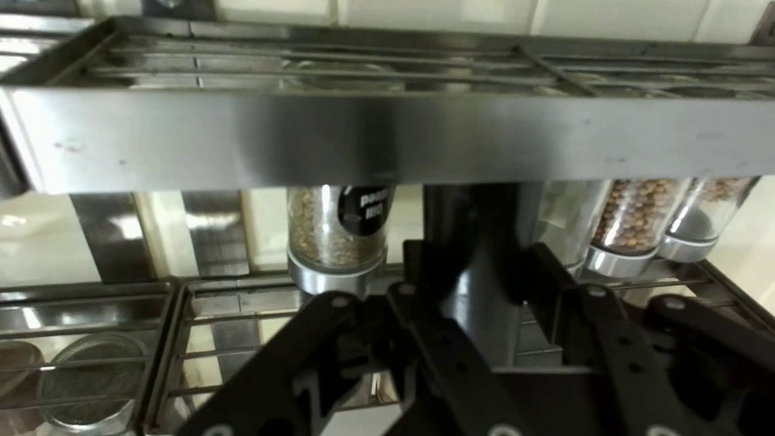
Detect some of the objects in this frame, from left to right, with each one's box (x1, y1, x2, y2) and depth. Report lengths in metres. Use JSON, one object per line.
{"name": "metal spice rack", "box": [0, 282, 174, 436], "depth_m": 0.212}
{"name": "metal spice rack", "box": [0, 17, 775, 193], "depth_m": 0.094}
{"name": "glass spice jar", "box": [0, 340, 45, 436], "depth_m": 0.181}
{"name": "glass spice jar", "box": [38, 332, 148, 435], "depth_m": 0.171}
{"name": "metal spice rack", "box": [143, 260, 775, 435], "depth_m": 0.234}
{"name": "glass spice jar", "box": [281, 61, 404, 294], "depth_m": 0.169}
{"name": "round glass jar", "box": [288, 185, 393, 273], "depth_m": 0.166}
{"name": "glass spice jar", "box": [587, 179, 690, 278], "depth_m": 0.191}
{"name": "glass spice jar", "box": [658, 177, 758, 263], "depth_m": 0.205}

